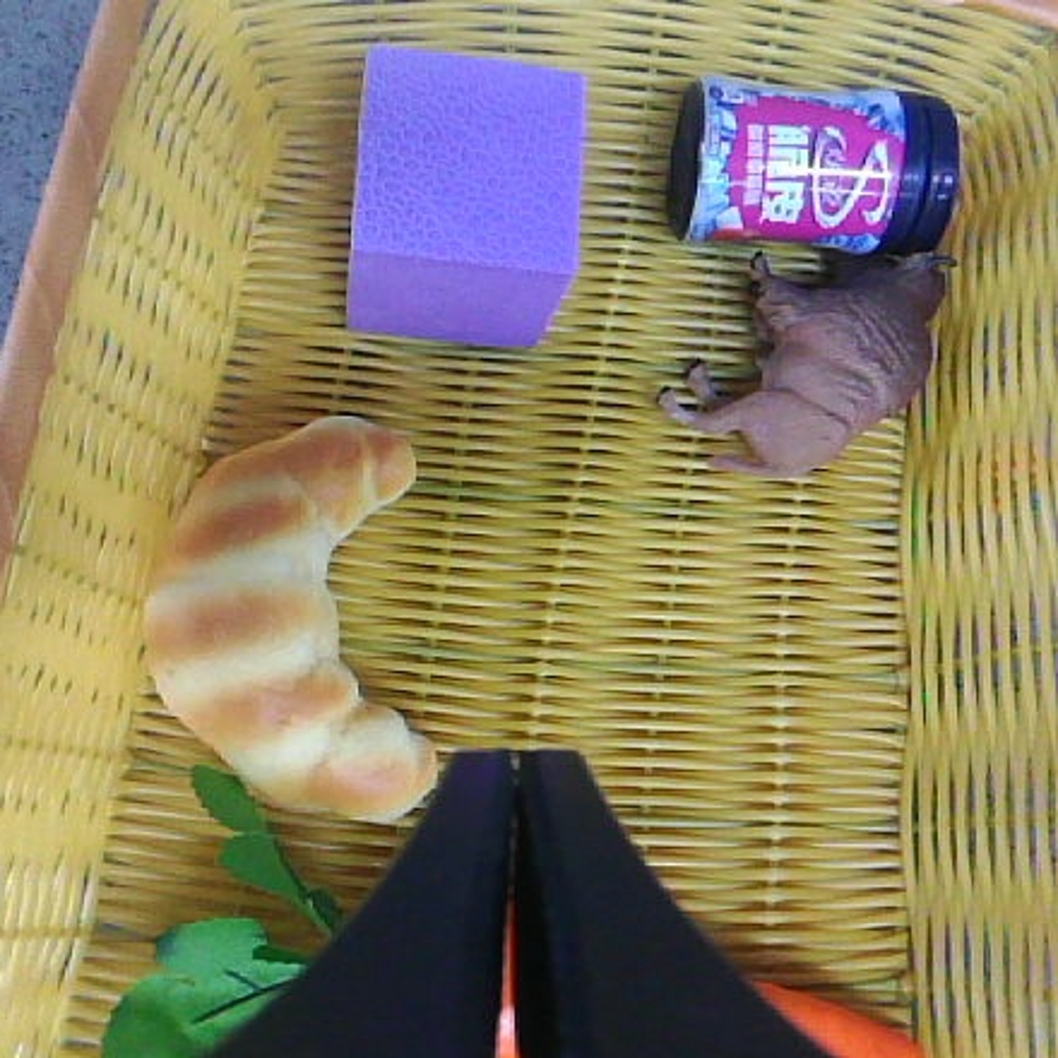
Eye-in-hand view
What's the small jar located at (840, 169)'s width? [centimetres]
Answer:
About 4.4 centimetres, judging by the image.
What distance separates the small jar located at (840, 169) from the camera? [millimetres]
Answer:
Maybe 349 millimetres.
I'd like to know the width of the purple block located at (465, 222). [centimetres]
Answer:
5.9 centimetres, roughly.
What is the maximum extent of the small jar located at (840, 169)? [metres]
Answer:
I'd say 0.084 metres.
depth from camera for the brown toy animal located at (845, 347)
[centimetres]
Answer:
34.6 centimetres.
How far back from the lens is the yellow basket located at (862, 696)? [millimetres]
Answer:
Estimated at 346 millimetres.
